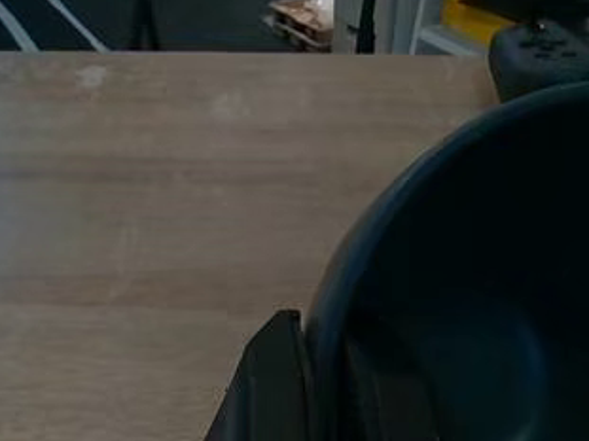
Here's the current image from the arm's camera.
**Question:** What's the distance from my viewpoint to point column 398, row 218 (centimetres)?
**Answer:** 9.3 cm

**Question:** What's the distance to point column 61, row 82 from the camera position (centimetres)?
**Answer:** 41.1 cm

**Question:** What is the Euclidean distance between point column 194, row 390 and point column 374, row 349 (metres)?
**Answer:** 0.140 m

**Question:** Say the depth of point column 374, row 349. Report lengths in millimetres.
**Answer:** 85 mm

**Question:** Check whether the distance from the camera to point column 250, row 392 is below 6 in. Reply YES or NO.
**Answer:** YES

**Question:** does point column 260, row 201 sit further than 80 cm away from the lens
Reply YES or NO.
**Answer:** NO

